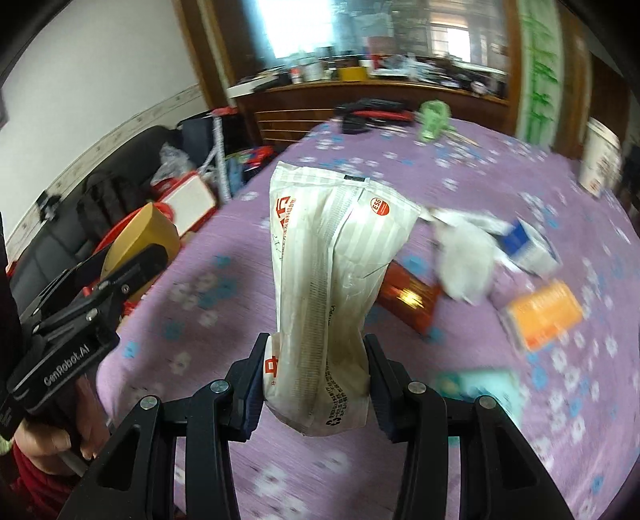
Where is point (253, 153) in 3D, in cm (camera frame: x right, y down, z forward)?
(-29.0, -57.0, 101.2)

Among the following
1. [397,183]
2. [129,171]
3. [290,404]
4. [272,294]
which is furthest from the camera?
[129,171]

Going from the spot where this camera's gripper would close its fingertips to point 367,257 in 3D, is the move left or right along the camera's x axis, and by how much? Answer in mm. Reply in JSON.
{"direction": "right", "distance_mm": 19}

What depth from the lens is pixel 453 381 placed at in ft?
0.47

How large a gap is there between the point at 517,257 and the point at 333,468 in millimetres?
245

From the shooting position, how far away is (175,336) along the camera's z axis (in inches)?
8.89

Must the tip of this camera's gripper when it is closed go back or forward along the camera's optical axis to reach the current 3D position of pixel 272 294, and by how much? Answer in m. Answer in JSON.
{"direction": "forward", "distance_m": 0.112}

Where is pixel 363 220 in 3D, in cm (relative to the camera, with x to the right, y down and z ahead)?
(1.9, -2.2, 9.5)

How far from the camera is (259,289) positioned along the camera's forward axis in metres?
0.25

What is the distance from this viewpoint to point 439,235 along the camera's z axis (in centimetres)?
21.7

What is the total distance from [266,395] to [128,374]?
23.6 centimetres

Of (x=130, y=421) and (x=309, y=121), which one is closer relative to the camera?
(x=130, y=421)

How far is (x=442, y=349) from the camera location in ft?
0.58

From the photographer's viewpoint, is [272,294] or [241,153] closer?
[272,294]

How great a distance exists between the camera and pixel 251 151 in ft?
3.37

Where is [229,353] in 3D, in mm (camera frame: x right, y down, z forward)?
(-79, 71, 208)

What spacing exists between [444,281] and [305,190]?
0.15 metres

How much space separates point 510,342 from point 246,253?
29.7 centimetres

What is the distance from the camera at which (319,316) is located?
0.09m

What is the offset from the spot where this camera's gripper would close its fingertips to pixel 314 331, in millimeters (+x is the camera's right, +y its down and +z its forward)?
(-1, -17, -45)

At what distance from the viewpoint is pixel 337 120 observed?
20.64 inches

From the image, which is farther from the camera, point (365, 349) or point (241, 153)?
point (241, 153)

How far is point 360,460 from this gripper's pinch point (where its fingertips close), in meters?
0.10

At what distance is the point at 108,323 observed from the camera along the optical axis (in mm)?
78

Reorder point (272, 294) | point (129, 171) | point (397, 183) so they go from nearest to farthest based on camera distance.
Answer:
point (272, 294)
point (397, 183)
point (129, 171)

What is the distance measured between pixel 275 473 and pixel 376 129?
61.8 cm

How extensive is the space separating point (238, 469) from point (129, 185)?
95.4cm
